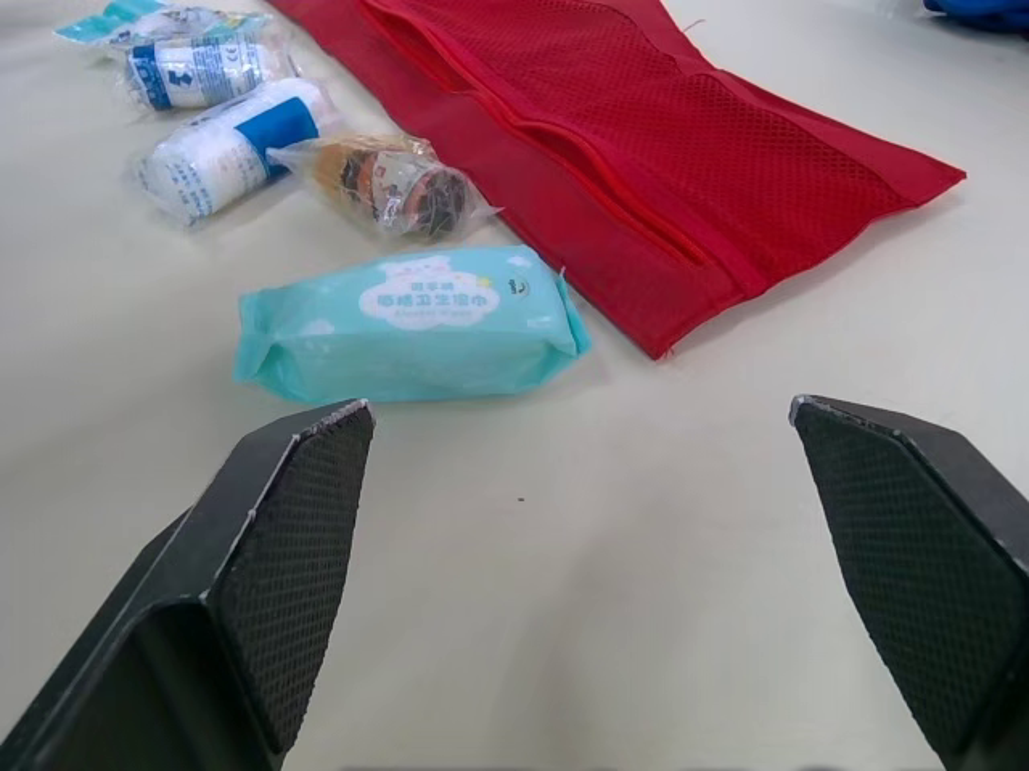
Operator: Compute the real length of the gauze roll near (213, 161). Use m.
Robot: 0.088 metres
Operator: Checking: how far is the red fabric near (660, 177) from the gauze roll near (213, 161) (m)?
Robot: 0.177 metres
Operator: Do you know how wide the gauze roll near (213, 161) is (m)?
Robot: 0.035 metres
